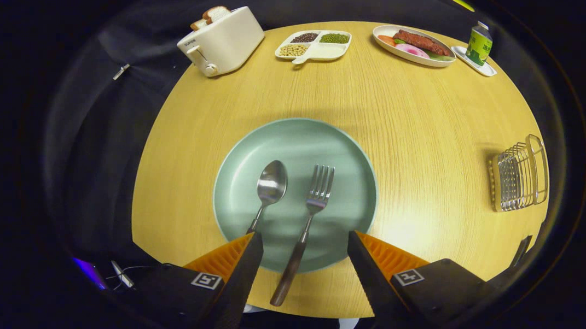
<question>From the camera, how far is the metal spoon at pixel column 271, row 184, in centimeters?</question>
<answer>22.3 centimetres</answer>
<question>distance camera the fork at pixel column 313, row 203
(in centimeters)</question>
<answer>20.6 centimetres</answer>
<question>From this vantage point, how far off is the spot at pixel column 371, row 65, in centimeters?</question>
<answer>26.7 centimetres</answer>
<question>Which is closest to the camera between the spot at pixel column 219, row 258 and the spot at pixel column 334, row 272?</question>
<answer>The spot at pixel column 219, row 258</answer>
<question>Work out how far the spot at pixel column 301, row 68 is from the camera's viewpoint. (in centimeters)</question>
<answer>31.0 centimetres</answer>
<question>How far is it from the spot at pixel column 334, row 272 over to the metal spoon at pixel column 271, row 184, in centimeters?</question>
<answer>15.4 centimetres</answer>
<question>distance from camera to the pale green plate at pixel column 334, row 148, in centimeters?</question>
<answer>22.2 centimetres</answer>
